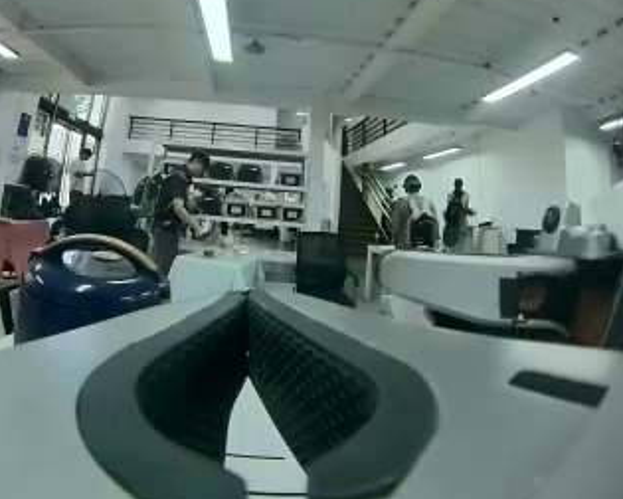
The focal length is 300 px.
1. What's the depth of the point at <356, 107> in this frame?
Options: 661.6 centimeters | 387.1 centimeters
387.1 centimeters
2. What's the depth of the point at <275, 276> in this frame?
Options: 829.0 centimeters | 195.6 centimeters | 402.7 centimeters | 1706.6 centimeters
402.7 centimeters
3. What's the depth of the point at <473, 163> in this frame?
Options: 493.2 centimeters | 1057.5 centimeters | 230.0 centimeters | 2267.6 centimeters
493.2 centimeters
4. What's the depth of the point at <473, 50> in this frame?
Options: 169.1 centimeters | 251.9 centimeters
251.9 centimeters
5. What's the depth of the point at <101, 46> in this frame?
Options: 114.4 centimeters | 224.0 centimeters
224.0 centimeters
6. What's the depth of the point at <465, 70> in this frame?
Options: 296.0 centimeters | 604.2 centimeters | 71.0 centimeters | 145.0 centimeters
296.0 centimeters
